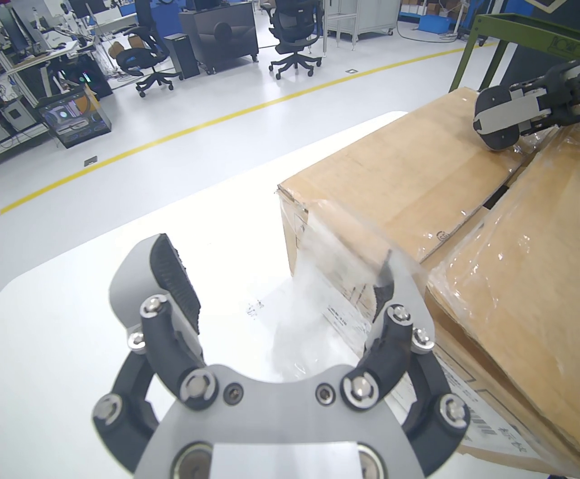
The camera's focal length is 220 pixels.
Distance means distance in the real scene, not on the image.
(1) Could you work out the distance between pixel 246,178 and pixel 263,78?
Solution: Approximately 294.8 cm
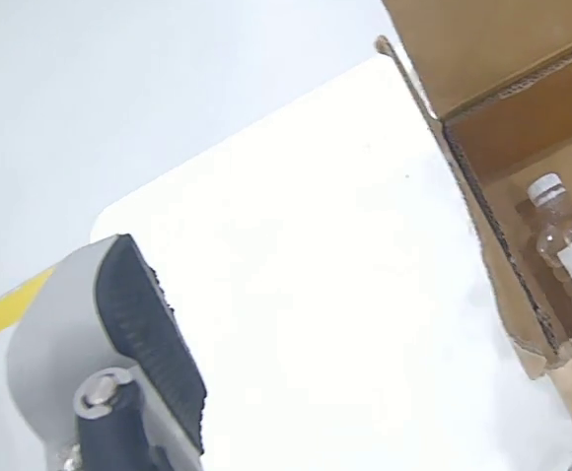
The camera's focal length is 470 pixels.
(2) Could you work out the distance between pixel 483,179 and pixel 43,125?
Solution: Approximately 158.0 cm
